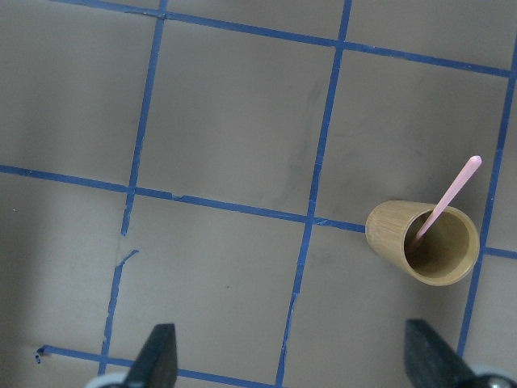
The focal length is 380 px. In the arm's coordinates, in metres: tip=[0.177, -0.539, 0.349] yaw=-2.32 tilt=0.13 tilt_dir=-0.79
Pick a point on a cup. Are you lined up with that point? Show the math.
Cup: at (446, 254)
Where the gripper would land: (270, 244)
Gap right in the image ≈ 0.197 m
Gap up in the image ≈ -0.005 m
Image right, in the arm's axes = (cos(yaw), sin(yaw)) = (cos(-2.32), sin(-2.32)) = (-0.681, -0.732)
Image up, in the arm's axes = (-sin(yaw), cos(yaw)) = (0.732, -0.681)
Move = gap right * image right + gap up * image up = 0.197 * (-0.681, -0.732) + (-0.005) * (0.732, -0.681) = (-0.138, -0.141) m
New position = tip + move = (0.177, -0.539) + (-0.138, -0.141) = (0.039, -0.680) m
Length of the move = sqrt((-0.138)^2 + (-0.141)^2) = 0.197 m
Lined up (within 0.02 m)? 0.197 >= 0.02, so no
